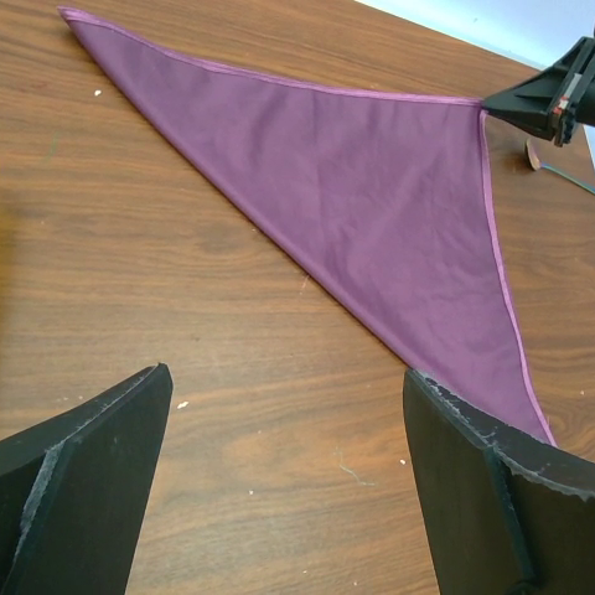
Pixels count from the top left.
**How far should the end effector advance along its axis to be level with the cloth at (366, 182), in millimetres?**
362 millimetres

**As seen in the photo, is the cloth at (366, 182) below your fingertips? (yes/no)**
no

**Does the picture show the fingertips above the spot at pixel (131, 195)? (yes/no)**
no

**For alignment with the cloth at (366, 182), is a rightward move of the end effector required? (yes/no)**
yes

